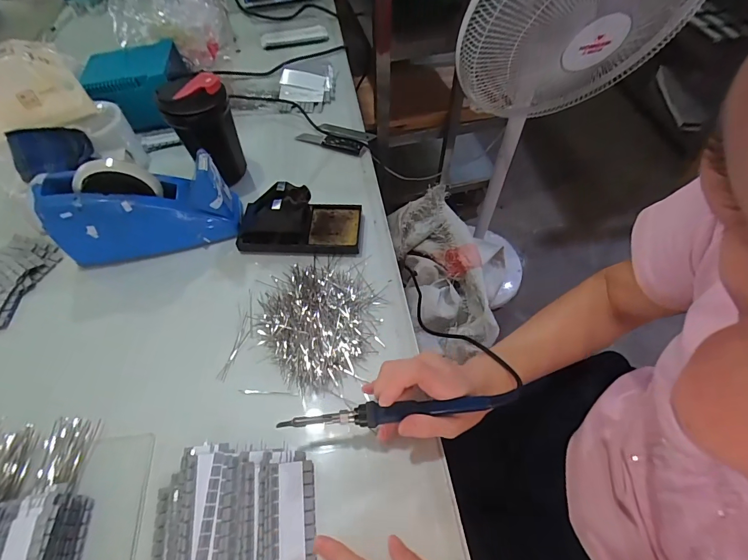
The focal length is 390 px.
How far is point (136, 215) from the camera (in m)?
0.446
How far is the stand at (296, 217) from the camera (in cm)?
49.2
